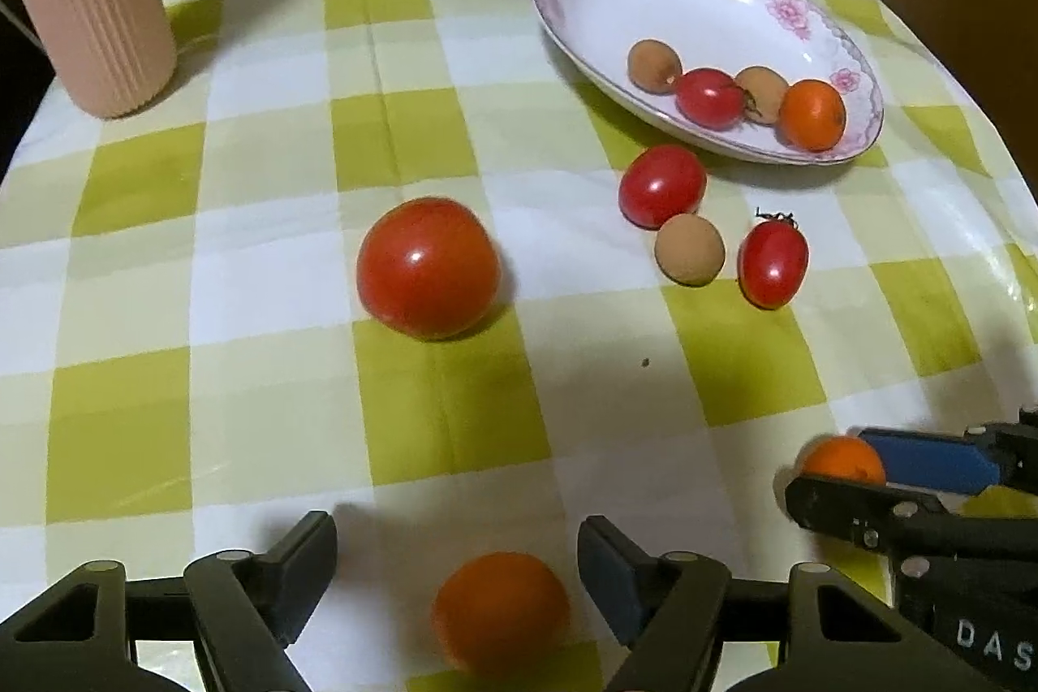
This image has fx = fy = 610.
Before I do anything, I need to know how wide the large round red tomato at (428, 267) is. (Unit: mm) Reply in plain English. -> In reality, the large round red tomato at (428, 267) is 44 millimetres wide.
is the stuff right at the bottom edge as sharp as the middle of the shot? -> no, it's a bit blurrier
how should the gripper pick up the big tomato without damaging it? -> close slowly around its sides with a light grip so the skin doesn't split or bruise.
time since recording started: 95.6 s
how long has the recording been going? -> it's been going for 95.6 seconds.
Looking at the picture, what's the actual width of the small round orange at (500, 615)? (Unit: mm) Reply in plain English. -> The true width of the small round orange at (500, 615) is 36 millimetres.
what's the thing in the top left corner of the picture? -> a pink ribbed container
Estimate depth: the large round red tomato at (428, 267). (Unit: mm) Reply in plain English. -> The estimated depth of the large round red tomato at (428, 267) from the camera is 170 millimetres.
